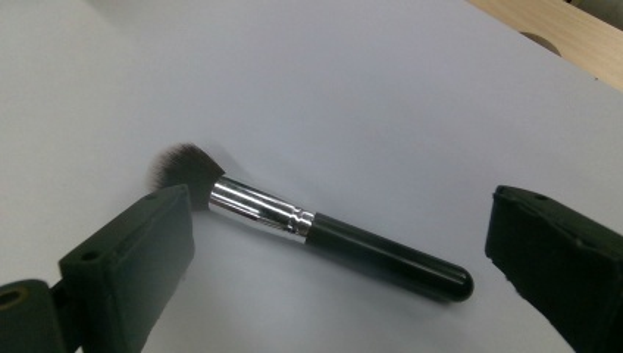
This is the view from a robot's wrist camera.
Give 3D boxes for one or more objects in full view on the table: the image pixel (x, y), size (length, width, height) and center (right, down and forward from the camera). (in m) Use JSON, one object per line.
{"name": "black makeup brush", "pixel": [401, 265], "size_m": [0.153, 0.024, 0.025], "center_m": [-0.001, 0.023, 0.153]}

